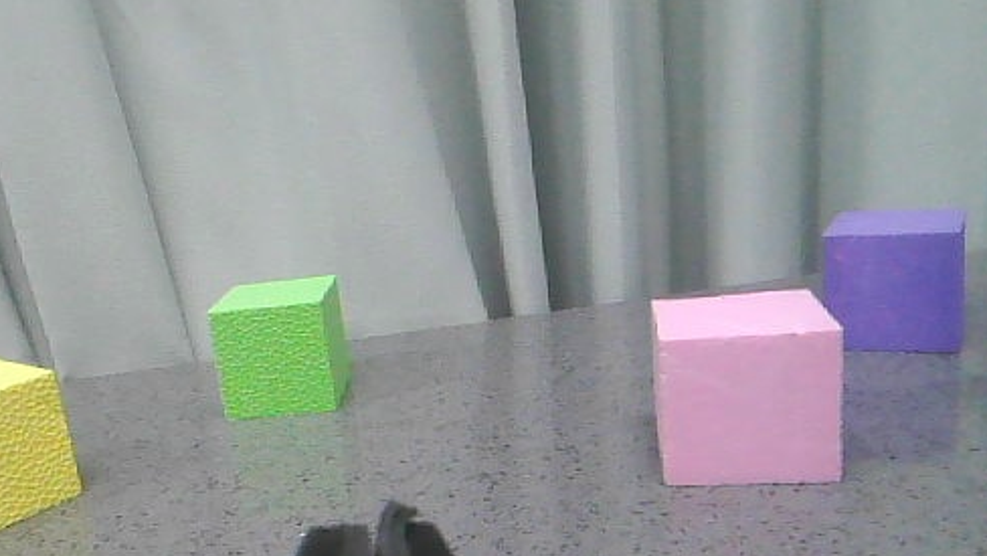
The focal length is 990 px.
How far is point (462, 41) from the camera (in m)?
0.626
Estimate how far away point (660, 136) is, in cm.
65.4
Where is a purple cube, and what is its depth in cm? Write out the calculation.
Pixel: (890, 261)
Opposite edges: (893, 211), (893, 350)
Apparent span = 350 - 211 = 139 px
Actual span: about 7.2 cm
Depth = focal length * actual span / apparent span = 990 * 7.2 / 139 = 51.3 cm
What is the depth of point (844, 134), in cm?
66.1
